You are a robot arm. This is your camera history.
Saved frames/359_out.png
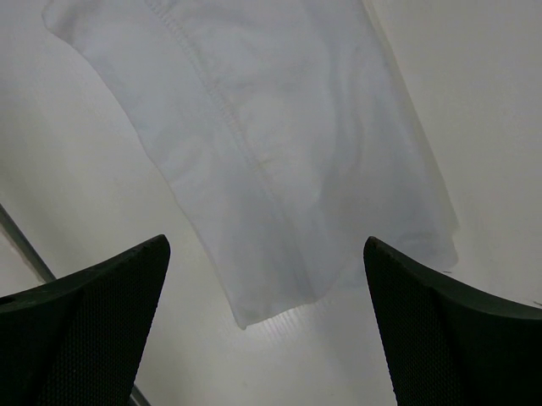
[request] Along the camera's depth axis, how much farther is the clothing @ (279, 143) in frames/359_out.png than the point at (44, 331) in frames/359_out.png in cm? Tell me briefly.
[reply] Looks like 18.8 centimetres.
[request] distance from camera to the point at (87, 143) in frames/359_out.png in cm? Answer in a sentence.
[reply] That's 27.8 centimetres.
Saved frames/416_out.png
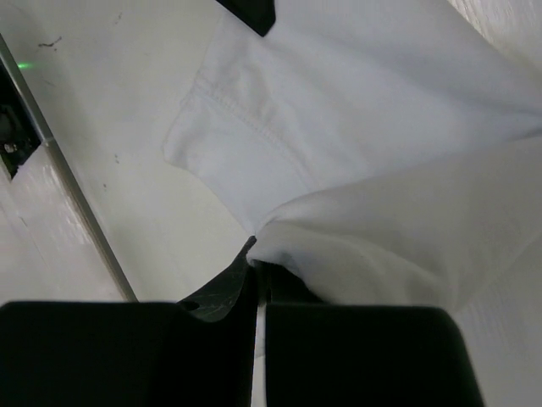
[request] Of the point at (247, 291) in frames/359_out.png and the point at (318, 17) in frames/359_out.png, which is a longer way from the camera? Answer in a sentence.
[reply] It would be the point at (247, 291) in frames/359_out.png.
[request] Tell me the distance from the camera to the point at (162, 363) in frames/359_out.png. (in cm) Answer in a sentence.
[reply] That's 34.8 centimetres.
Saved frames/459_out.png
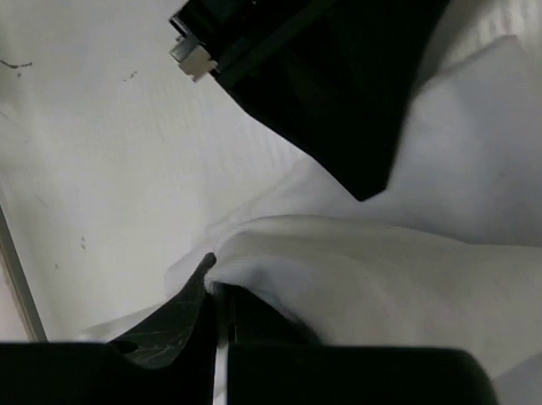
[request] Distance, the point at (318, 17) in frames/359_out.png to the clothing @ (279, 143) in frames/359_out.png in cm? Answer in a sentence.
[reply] It comes to 9.2 centimetres.
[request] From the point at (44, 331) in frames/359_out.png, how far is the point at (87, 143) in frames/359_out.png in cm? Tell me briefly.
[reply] 24.8 centimetres or so.
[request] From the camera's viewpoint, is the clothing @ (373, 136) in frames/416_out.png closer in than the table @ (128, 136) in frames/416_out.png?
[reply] yep
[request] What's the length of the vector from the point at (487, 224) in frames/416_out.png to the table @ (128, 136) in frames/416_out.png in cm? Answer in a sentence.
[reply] That's roughly 28.0 centimetres.
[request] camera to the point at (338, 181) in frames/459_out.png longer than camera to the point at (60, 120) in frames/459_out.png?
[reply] nope
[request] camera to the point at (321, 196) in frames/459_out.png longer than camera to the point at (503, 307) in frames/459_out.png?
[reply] yep
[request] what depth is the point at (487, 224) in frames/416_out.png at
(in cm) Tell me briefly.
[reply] Close to 16.6 centimetres.
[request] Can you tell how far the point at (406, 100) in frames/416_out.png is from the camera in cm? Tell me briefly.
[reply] Around 17.6 centimetres.
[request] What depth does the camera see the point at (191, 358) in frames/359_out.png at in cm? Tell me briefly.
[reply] Looks like 34.0 centimetres.
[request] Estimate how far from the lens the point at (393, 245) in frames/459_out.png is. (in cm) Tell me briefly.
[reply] Depth: 17.4 centimetres.
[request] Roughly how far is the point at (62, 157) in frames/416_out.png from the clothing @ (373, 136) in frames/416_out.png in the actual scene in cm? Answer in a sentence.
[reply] That's roughly 33.8 centimetres.
